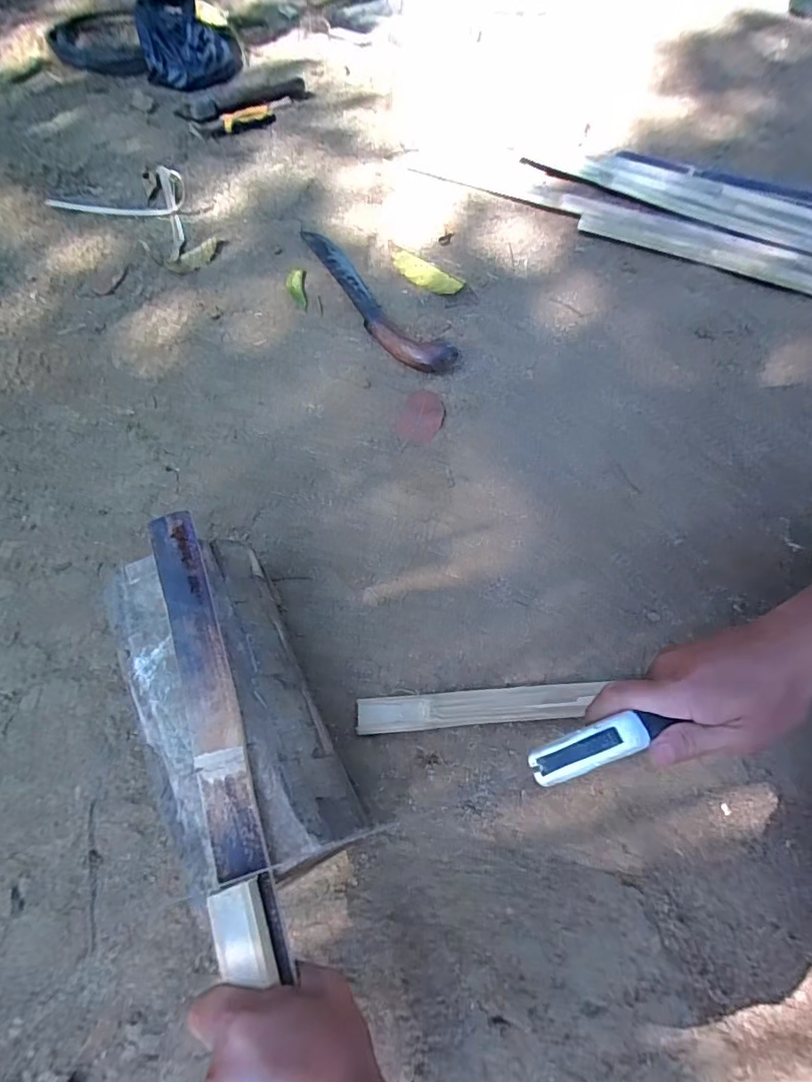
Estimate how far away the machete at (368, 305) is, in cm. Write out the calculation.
Endpoints: (301, 234), (454, 367)
True size ~ 30.6 cm
Apparent size = sqrt((454 - 301)**2 + (367 - 234)**2) = 203 px
Focal length ~ 520 px
Depth = focal length * true size / apparent size = 520 * 30.6 / 203 = 78.4 cm
